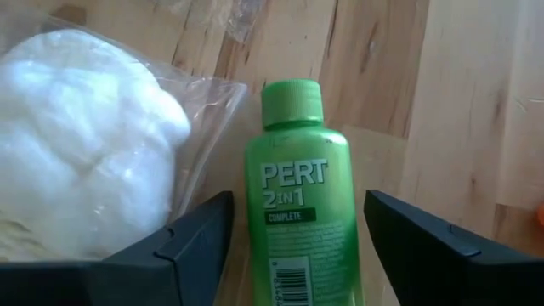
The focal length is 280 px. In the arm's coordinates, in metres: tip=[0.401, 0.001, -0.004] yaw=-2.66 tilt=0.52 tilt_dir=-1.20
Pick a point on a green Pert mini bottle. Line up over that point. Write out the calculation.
Green Pert mini bottle: at (297, 212)
Where the gripper would land: (303, 198)
Gap right in the image: about -0.005 m
Gap up in the image: about -0.004 m
Image right, in the arm's axes = (cos(yaw), sin(yaw)) = (cos(-2.66), sin(-2.66)) = (-0.886, -0.463)
Image up, in the arm's axes = (-sin(yaw), cos(yaw)) = (0.463, -0.886)
Move = gap right * image right + gap up * image up = -0.005 * (-0.886, -0.463) + (-0.004) * (0.463, -0.886) = (0.003, 0.006) m
Target = tip + move = (0.401, 0.001) + (0.003, 0.006) = (0.404, 0.007) m
Distance to move = sqrt(0.003^2 + 0.006^2) = 0.007 m
Lined up before the move (within 0.02 m)? 0.007 < 0.02, so yes
